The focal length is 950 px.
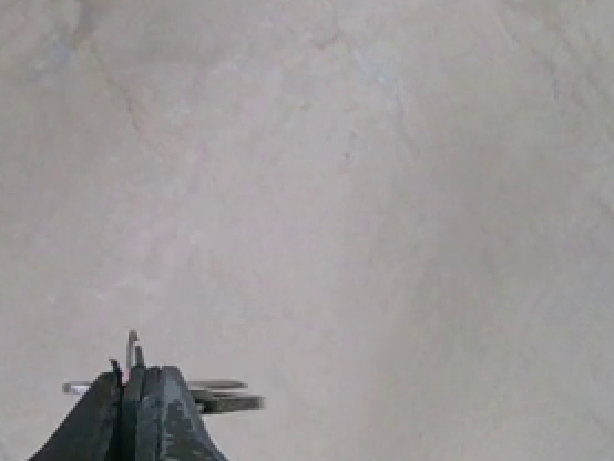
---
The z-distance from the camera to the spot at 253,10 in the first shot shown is 0.386 m.
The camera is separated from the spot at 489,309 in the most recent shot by 0.347 m.
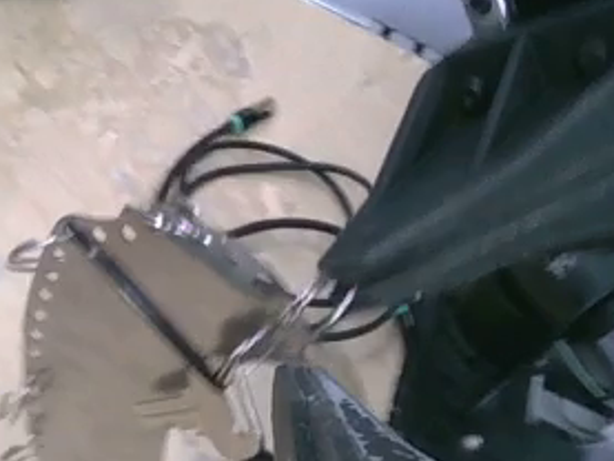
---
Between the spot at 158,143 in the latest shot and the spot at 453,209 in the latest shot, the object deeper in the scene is the spot at 158,143 in the latest shot.
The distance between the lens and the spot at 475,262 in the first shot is 0.352 m.
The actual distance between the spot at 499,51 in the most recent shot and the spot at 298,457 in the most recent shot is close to 0.140 m.
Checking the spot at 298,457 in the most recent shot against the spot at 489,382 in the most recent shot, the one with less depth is the spot at 298,457 in the most recent shot.
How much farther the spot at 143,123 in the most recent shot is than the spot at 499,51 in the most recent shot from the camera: 0.394 m.
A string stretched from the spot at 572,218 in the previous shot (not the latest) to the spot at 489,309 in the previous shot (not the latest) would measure 0.045 m.
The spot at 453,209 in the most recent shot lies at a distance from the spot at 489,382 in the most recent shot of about 0.418 m.
